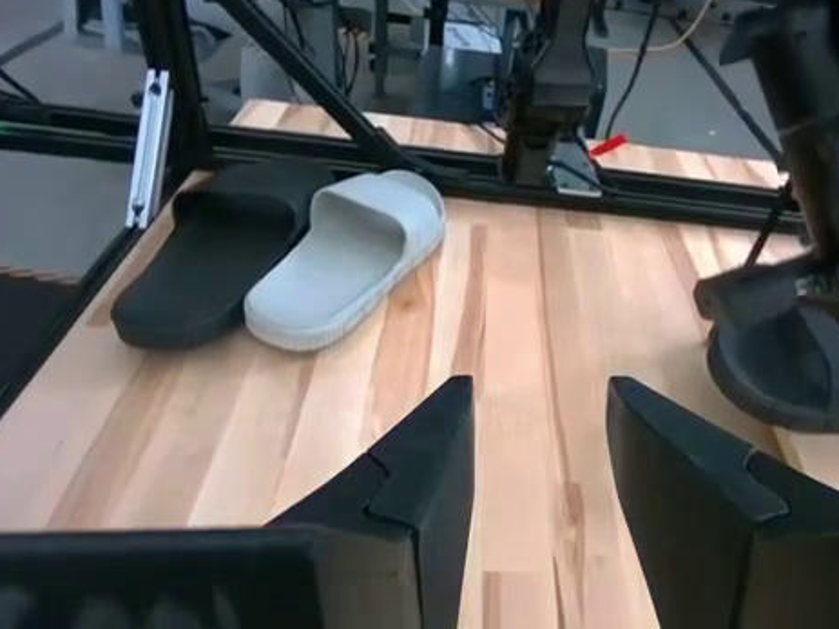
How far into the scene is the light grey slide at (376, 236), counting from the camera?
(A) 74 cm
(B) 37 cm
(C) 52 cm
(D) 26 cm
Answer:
(C) 52 cm
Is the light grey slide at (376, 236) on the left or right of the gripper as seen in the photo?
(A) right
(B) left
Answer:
(B) left
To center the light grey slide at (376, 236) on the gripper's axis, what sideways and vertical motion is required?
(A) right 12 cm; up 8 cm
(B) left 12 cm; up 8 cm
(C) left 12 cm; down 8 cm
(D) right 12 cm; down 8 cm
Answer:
(C) left 12 cm; down 8 cm
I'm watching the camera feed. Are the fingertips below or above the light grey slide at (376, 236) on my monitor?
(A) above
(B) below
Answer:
(B) below
